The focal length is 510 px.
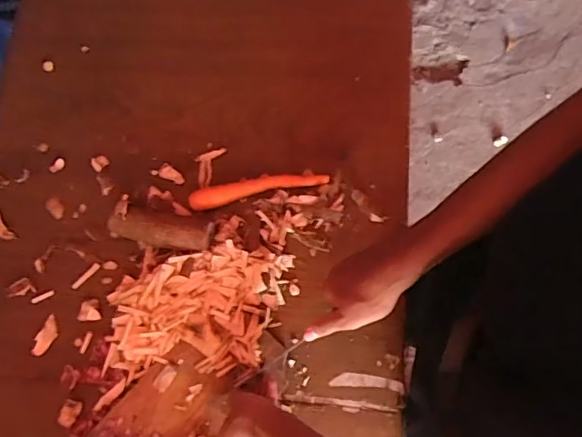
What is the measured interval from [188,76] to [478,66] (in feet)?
3.76

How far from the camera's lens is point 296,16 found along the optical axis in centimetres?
75.6

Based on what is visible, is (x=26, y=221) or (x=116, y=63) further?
(x=116, y=63)

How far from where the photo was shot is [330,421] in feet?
1.98

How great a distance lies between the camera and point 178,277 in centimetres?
63.6

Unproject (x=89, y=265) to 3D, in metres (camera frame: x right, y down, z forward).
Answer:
(-0.268, 0.062, 0.675)

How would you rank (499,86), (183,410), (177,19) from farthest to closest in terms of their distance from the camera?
(499,86)
(177,19)
(183,410)

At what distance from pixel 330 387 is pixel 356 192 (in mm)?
252

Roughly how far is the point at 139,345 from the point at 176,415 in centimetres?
9.5

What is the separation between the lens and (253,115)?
73.2cm

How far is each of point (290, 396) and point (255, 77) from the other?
1.460ft

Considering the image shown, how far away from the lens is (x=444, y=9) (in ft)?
5.46

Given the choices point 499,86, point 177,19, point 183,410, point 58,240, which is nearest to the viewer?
point 183,410

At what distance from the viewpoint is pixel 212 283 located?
63.6cm

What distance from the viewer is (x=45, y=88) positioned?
0.76 m

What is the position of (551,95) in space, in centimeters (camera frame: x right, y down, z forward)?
(82.1, -38.8, 159.9)

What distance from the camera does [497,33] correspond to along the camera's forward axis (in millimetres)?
1623

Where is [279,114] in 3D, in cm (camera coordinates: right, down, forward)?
(-1.7, -15.0, 72.7)

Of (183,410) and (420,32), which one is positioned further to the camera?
(420,32)

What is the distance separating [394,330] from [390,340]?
0.041 feet

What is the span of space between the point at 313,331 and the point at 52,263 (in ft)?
1.23

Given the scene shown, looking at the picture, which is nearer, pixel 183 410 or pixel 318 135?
pixel 183 410

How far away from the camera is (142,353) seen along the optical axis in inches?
24.45
